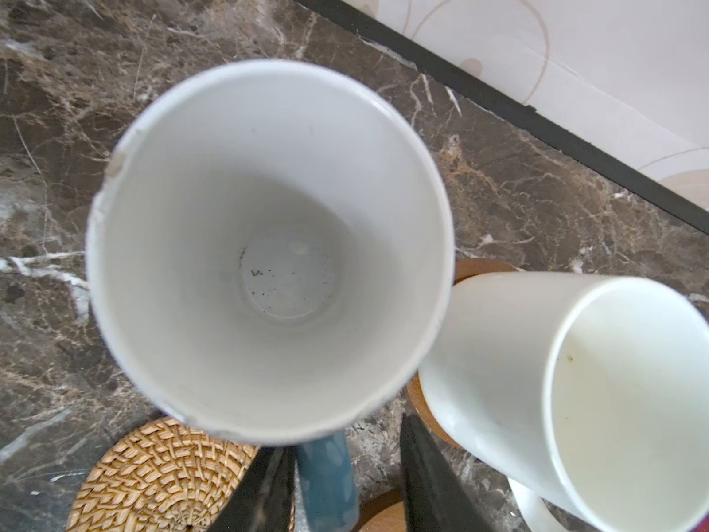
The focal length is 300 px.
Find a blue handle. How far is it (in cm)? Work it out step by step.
Pixel: (328, 484)
Opposite edges: (301, 488), (354, 480)
Size in pixels = sqrt((354 - 301)^2 + (488 - 480)^2) = 54 px
Physical size: about 1.4 cm
Depth = focal length * physical size / size in pixels = 300 * 1.4 / 54 = 7.8 cm
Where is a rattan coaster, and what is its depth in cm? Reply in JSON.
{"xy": [162, 481], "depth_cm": 14.9}
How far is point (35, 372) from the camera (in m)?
0.148
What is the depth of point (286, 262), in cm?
16.9
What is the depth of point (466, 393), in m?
0.128
